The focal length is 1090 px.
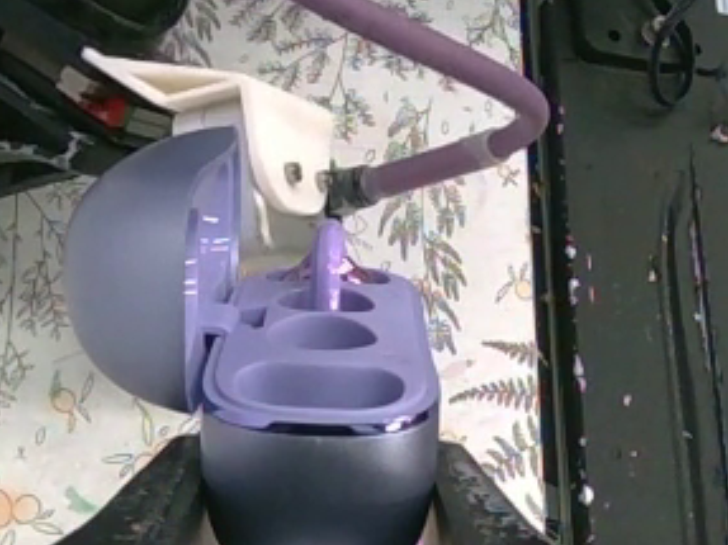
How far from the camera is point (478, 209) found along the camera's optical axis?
44.7 cm

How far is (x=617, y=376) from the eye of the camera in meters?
0.433

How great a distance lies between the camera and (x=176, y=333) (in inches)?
4.61

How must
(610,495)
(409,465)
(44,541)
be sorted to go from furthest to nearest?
(610,495) → (44,541) → (409,465)

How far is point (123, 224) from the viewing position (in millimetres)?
119

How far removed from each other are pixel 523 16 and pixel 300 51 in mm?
119

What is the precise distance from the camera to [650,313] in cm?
44.8

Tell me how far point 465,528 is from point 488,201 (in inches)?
13.77

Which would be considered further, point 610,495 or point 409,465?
point 610,495

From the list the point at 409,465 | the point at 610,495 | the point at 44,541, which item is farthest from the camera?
the point at 610,495

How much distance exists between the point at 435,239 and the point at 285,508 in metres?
0.323

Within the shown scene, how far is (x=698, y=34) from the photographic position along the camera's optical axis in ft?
1.666

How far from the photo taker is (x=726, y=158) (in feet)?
1.599

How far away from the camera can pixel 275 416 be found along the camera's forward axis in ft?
0.373

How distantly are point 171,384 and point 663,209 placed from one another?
0.382 metres

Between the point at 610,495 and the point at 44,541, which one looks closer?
the point at 44,541

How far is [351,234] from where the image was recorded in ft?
1.396

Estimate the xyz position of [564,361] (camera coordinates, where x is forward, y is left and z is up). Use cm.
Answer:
(43.6, -7.9, -3.6)

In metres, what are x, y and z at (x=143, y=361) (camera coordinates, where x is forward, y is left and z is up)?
(0.118, 0.024, -0.010)

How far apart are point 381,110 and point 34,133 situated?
18.0cm

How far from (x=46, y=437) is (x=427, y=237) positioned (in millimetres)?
165

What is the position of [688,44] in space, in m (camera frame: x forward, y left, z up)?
(0.497, -0.145, 0.101)

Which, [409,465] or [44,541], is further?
[44,541]
